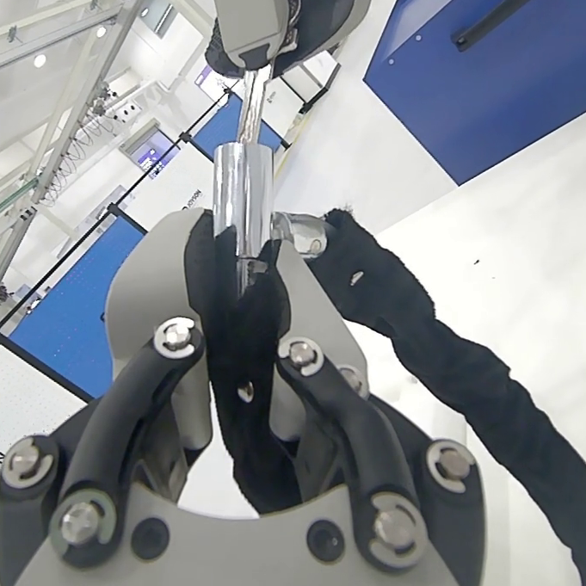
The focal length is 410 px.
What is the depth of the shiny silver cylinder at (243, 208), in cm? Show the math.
Real size ≈ 4.5 cm
Endpoints: (243, 143), (243, 292)
Apparent size = 292 − 143 = 149 px
Distance = focal length × real size ÷ apparent size = 410 × 4.5 ÷ 149 = 12.4 cm
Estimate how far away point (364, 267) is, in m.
0.151
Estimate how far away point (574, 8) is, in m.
0.504
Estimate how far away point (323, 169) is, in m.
3.686
